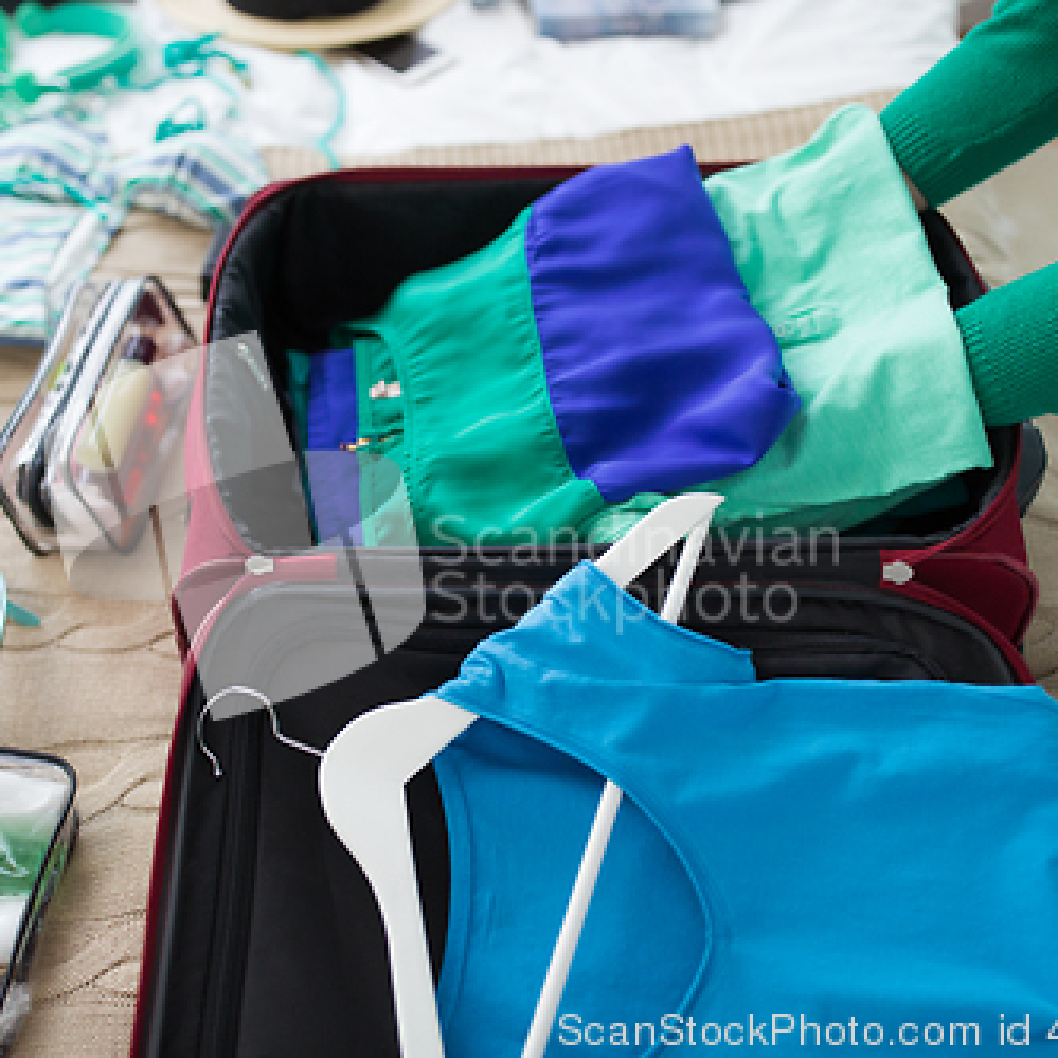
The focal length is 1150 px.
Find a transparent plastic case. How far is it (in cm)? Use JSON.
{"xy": [96, 417], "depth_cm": 82.0}
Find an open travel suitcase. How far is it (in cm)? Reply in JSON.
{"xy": [420, 614], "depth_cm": 65.3}
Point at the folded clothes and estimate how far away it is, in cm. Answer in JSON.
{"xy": [678, 351], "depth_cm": 72.5}
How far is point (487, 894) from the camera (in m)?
0.574
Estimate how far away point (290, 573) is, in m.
0.655
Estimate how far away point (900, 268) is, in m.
0.724
